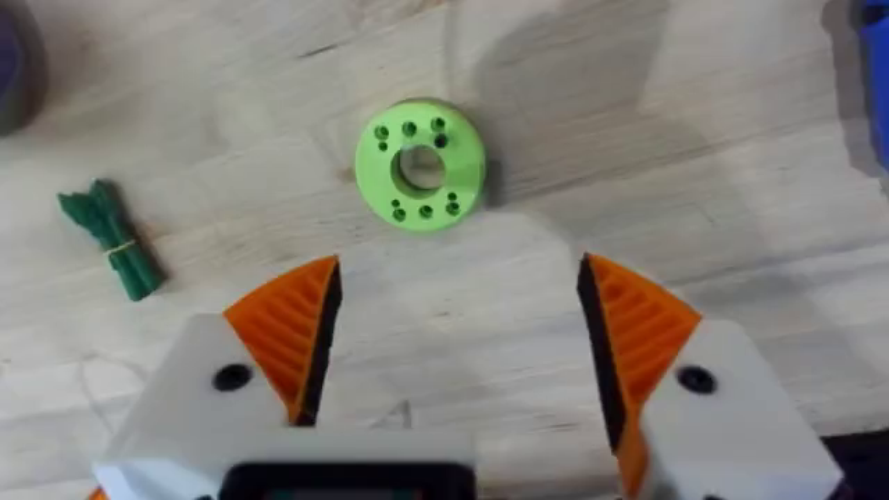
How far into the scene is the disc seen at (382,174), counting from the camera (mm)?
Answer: 344 millimeters
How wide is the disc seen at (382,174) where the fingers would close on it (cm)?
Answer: 8.7 centimeters
